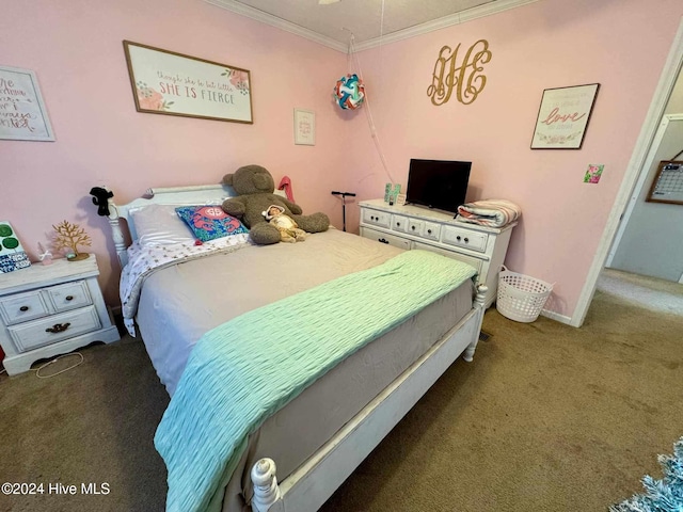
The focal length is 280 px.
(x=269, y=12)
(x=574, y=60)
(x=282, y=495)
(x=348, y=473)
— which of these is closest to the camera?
(x=282, y=495)

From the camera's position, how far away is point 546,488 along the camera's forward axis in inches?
48.1

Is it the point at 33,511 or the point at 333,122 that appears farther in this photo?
the point at 333,122

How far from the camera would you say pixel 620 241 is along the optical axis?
3463mm

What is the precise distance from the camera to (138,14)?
6.32 feet

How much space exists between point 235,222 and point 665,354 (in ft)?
11.0

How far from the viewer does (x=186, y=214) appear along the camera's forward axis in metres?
2.14

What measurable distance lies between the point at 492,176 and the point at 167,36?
9.21 feet

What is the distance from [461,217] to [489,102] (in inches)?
39.8

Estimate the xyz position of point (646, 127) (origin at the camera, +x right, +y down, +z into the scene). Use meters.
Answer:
(1.95, -0.82, 1.80)

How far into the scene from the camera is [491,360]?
6.43 feet

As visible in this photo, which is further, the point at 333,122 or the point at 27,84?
the point at 333,122

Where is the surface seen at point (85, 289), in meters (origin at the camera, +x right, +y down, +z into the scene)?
(-1.69, 0.22, 1.86)

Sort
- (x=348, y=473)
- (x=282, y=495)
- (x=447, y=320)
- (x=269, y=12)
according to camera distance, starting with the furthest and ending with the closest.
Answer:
(x=269, y=12)
(x=447, y=320)
(x=348, y=473)
(x=282, y=495)

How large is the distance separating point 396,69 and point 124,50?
2.32 m

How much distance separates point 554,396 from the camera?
5.51 ft

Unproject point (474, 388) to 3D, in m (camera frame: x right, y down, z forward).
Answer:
(0.81, 0.81, 1.72)

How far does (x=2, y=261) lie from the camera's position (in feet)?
5.67

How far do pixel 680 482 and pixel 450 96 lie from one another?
284 centimetres

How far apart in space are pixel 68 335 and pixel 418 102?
3.44m

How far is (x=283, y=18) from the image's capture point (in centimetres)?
252

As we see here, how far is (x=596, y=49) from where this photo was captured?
188cm

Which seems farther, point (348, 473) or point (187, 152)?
point (187, 152)
